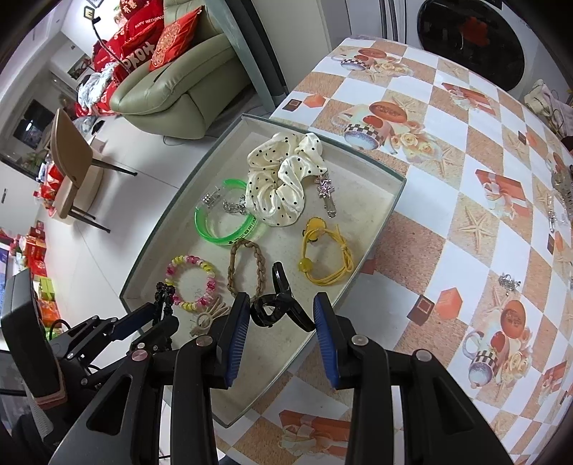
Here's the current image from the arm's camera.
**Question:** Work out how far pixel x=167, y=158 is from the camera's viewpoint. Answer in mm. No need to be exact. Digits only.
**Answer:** 1177

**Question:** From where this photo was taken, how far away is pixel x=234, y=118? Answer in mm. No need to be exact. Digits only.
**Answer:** 1080

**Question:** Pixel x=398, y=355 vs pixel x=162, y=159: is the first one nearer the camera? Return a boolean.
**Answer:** true

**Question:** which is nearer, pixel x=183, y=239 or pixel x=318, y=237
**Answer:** pixel x=318, y=237

